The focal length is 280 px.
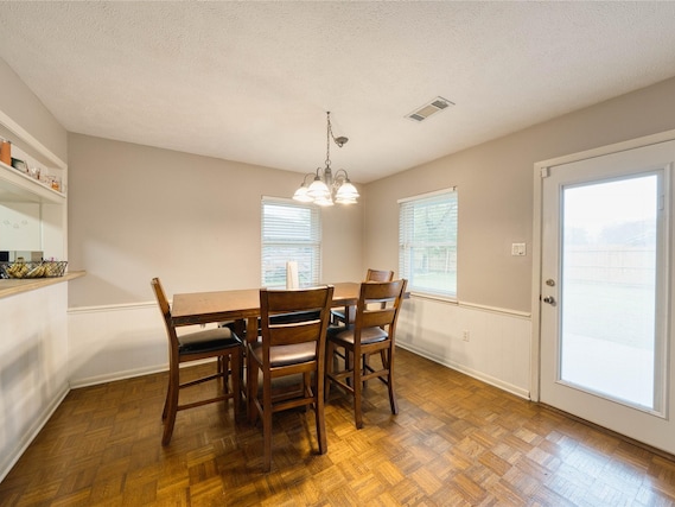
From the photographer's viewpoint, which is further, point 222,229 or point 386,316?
point 222,229

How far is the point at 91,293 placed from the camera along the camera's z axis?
269 cm

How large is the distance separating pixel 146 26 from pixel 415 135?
2.09 metres

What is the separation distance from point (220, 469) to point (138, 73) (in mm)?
2448

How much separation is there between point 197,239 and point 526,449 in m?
3.43

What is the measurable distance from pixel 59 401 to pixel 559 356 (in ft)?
13.4

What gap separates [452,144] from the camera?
9.13 feet

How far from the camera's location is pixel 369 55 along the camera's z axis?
5.07ft

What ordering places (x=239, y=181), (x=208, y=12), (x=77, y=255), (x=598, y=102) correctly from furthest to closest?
(x=239, y=181) > (x=77, y=255) > (x=598, y=102) > (x=208, y=12)

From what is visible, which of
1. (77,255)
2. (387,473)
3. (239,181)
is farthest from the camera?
(239,181)

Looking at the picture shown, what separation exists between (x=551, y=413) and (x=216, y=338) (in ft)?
8.67

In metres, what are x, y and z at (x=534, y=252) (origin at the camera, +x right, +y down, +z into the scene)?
(1.67, -0.01, 2.31)

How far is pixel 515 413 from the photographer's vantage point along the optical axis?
214 centimetres

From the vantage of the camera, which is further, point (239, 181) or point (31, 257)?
point (239, 181)

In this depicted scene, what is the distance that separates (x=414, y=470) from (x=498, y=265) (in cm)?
188

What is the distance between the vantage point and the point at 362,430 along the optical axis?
1.95 meters

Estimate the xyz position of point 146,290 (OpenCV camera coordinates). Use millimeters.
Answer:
(-1981, 383, 2909)

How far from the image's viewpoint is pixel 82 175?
2645 mm

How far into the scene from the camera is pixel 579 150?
81.4 inches

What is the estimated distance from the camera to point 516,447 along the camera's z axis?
1.77 meters

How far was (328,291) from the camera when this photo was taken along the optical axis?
5.32 ft

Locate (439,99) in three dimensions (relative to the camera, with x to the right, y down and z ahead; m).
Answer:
(0.74, -1.11, 1.97)

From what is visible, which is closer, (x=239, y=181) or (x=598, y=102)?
(x=598, y=102)
